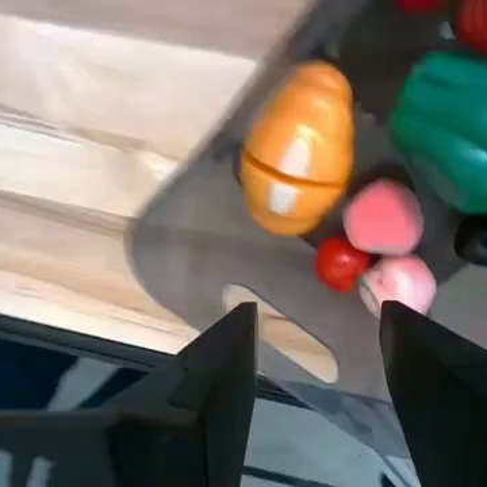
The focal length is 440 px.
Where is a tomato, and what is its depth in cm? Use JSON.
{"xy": [342, 261], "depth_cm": 20.1}
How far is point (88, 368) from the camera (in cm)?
29.8
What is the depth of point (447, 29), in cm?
16.4
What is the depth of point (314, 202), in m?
0.169
